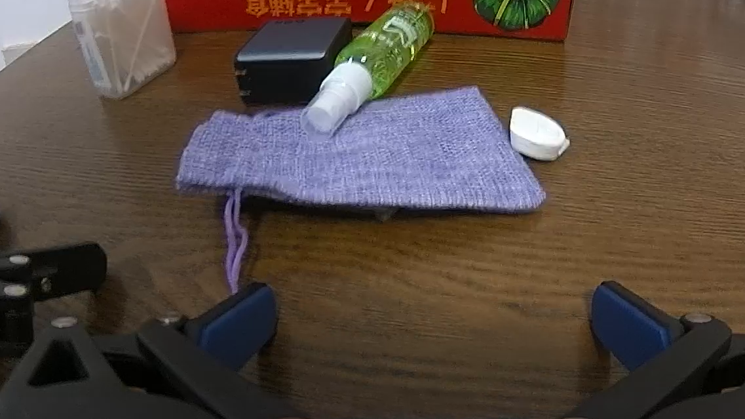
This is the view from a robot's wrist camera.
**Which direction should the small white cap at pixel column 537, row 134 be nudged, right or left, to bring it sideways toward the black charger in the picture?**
left

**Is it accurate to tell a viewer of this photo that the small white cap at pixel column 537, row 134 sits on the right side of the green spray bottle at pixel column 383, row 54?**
yes

